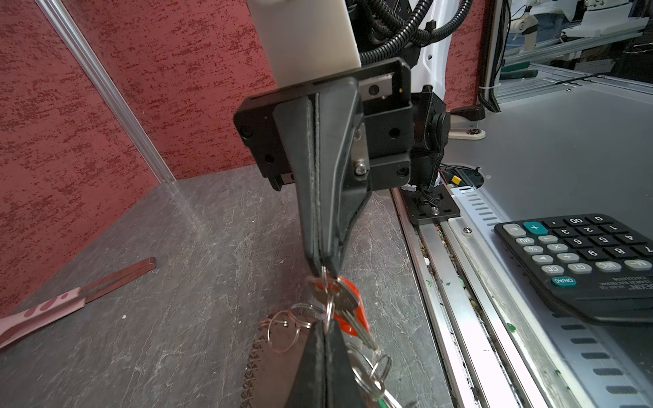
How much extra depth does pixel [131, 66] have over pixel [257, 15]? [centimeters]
53.1
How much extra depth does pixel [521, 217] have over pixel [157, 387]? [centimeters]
6.0
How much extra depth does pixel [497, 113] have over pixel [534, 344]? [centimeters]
36.9
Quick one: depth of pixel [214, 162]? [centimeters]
78.2
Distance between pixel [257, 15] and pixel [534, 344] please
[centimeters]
30.9
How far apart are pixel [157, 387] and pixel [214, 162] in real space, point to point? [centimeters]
64.5
